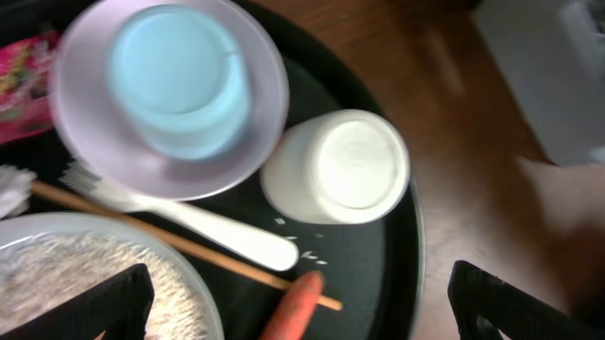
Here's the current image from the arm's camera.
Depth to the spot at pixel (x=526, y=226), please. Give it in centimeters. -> The distance between the lens and the spot at pixel (x=526, y=226) is 27.6 centimeters.
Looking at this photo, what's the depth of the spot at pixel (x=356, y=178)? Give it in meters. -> The spot at pixel (x=356, y=178) appears at a camera distance of 0.143 meters.
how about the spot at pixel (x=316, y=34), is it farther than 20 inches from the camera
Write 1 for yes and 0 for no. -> 0
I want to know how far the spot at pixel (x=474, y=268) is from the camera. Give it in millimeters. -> The spot at pixel (x=474, y=268) appears at a camera distance of 85 millimeters.
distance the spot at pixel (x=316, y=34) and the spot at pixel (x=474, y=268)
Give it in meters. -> Between the spot at pixel (x=316, y=34) and the spot at pixel (x=474, y=268), the distance is 0.211 meters.
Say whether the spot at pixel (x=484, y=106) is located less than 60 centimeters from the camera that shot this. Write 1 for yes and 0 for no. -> 1
